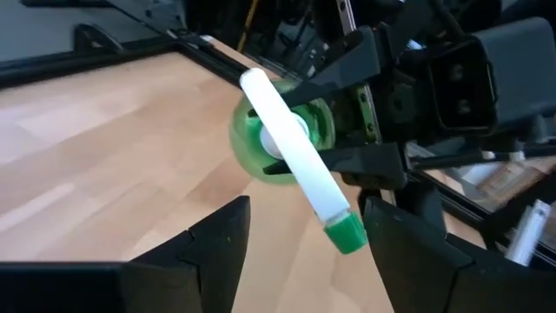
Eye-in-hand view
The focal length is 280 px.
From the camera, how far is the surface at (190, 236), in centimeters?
about 7.0 centimeters
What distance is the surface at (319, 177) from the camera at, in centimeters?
about 12.9 centimeters
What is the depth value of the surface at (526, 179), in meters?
about 2.894 meters
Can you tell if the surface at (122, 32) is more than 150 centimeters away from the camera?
yes
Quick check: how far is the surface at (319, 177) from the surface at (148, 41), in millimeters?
about 540 millimeters
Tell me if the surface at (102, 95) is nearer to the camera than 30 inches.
yes
